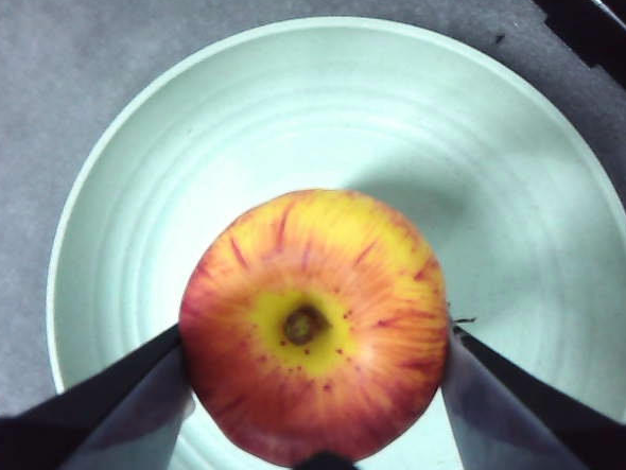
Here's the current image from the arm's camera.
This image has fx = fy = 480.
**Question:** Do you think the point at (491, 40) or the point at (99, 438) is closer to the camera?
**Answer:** the point at (99, 438)

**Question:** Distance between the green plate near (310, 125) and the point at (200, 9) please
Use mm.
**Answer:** 66 mm

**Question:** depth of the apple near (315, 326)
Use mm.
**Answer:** 110 mm

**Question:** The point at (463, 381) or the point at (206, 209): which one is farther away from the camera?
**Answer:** the point at (206, 209)

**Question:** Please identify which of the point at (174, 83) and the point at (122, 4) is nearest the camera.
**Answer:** the point at (174, 83)

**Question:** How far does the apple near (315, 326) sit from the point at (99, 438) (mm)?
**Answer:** 49 mm

